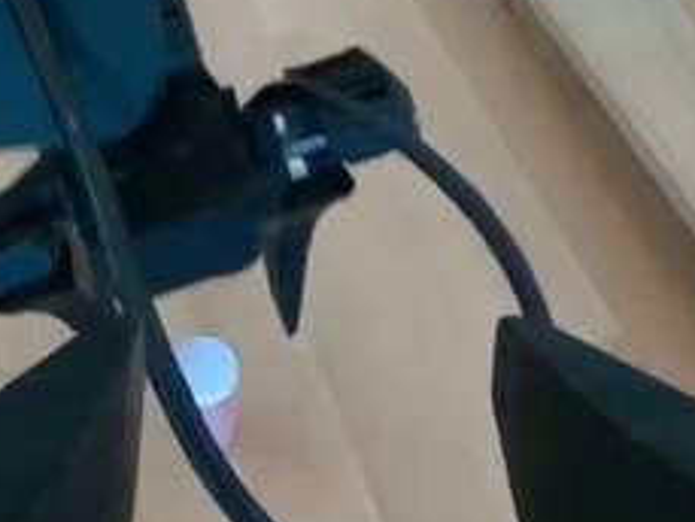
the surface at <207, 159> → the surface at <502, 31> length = 36 cm.
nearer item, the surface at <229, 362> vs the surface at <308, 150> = The surface at <308, 150>.
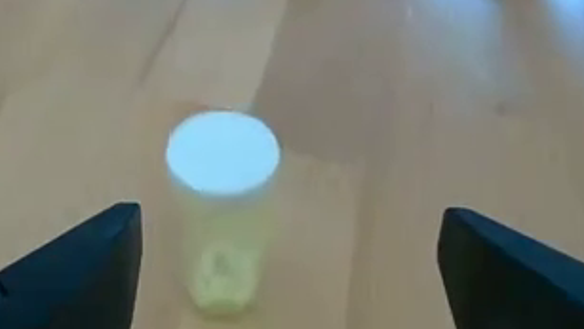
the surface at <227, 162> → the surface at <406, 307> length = 8 cm.
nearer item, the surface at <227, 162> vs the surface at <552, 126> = The surface at <227, 162>.
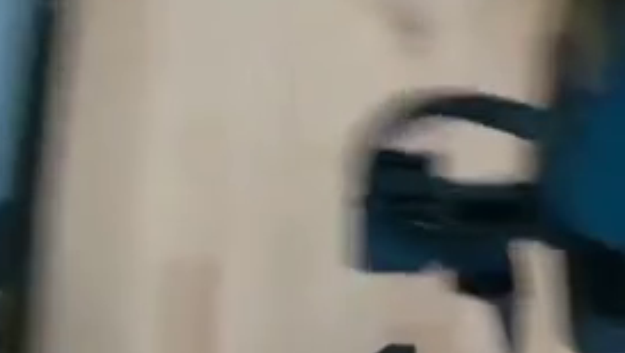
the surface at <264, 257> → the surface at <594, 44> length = 33 cm.
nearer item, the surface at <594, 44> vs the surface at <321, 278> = The surface at <594, 44>.
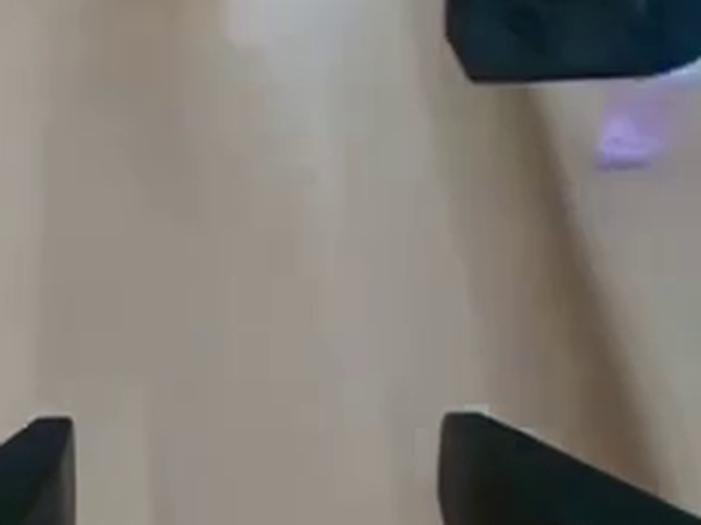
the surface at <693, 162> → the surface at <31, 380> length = 29 cm.
